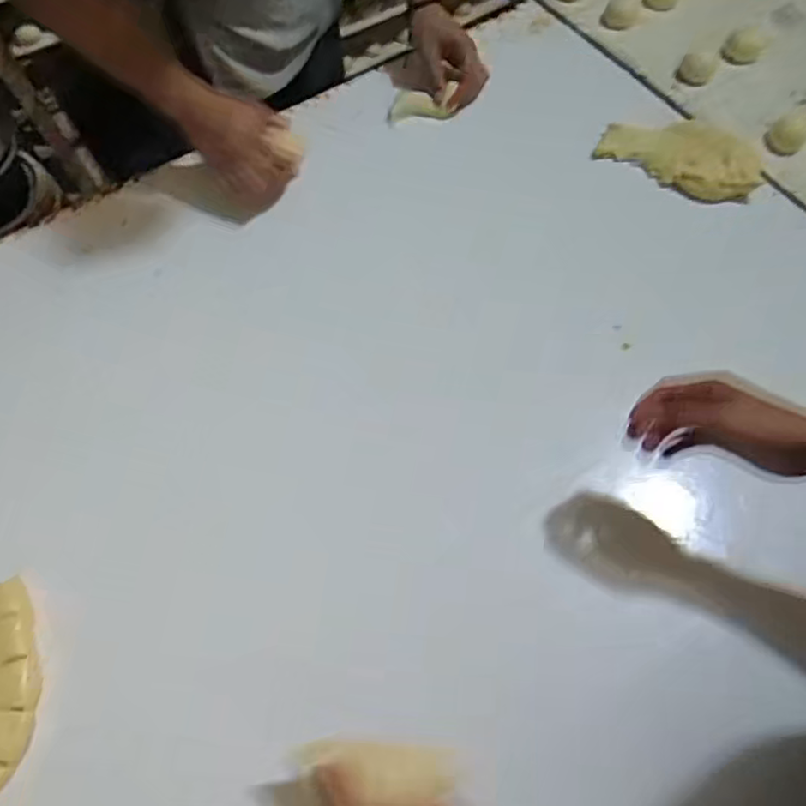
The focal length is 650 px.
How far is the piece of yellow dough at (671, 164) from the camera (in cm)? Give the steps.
Edge pixels: (608, 125), (757, 188)
Real size: about 20.7 cm
Size in pixels = sqrt((757 - 608)^2 + (188 - 125)^2) = 162 px
Depth = focal length * real size / size in pixels = 650 * 20.7 / 162 = 83.1 cm
